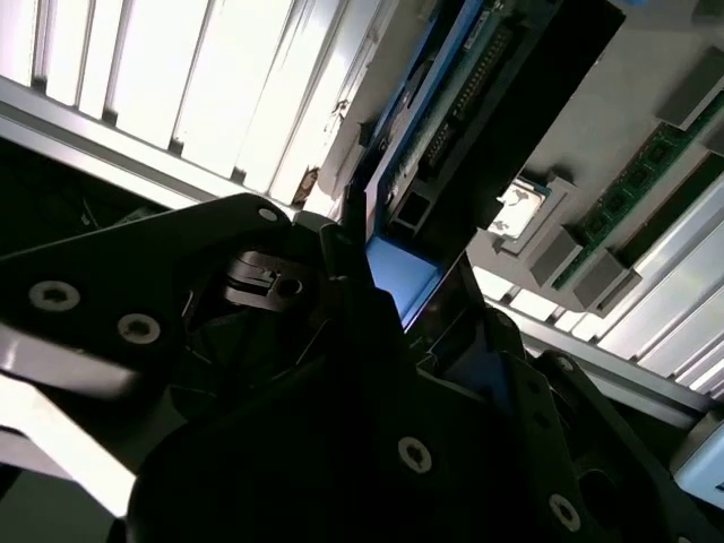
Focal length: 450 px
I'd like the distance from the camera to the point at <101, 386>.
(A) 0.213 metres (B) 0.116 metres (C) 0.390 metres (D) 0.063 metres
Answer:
D
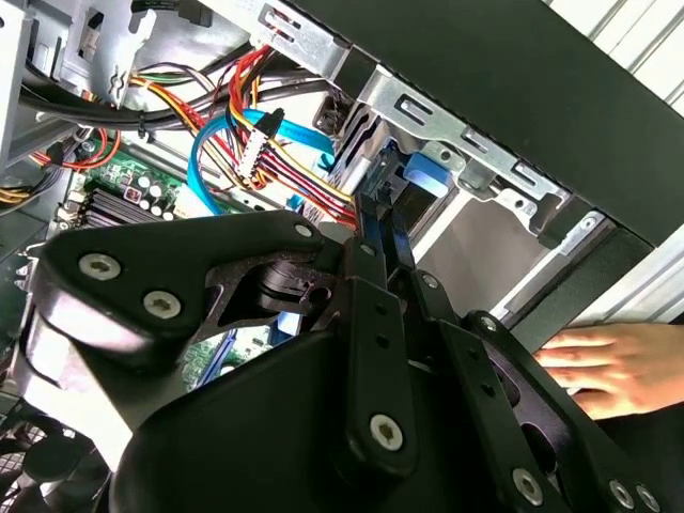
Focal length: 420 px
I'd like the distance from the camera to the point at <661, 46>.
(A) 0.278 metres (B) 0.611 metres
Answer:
A
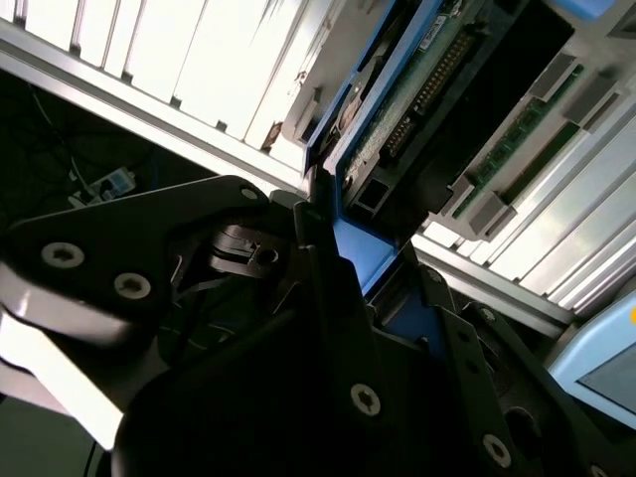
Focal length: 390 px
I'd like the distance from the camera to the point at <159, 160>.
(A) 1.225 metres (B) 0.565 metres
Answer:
A
